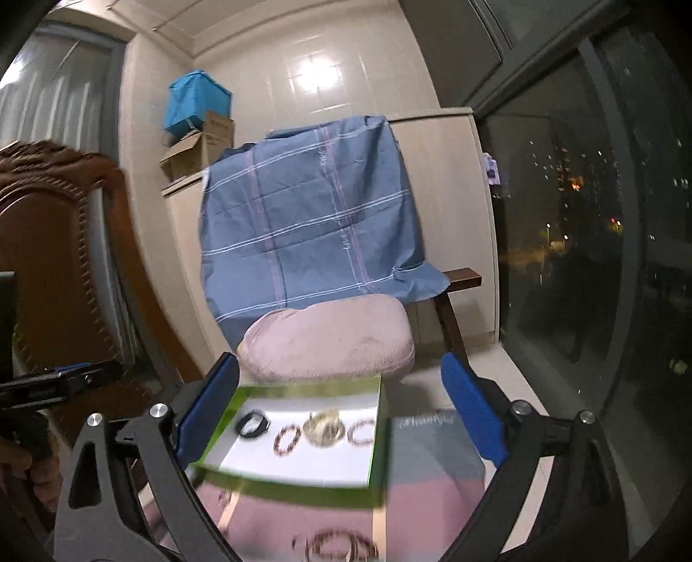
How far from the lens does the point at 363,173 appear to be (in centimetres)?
99.4

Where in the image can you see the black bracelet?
(252, 425)

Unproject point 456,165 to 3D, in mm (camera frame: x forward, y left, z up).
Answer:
(965, -477, 483)

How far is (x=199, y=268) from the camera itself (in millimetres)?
1274

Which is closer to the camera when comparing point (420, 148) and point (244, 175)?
point (420, 148)

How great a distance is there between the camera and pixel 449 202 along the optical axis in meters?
1.01

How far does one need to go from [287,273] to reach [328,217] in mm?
289

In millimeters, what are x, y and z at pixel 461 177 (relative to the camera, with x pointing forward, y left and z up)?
(977, -500, 432)

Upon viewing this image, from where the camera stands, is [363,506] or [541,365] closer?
[363,506]

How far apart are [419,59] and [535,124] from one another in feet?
3.54

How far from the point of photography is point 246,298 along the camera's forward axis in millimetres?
1054

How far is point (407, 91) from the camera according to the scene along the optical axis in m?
1.23

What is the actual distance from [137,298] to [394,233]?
897mm

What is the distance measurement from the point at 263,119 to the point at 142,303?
4.850ft

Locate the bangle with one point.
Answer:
(323, 426)

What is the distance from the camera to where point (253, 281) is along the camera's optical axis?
3.543 ft

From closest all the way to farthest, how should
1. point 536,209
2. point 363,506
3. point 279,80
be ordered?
point 363,506 < point 536,209 < point 279,80

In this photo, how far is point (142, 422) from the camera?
0.06 meters

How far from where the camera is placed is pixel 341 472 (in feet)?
1.00
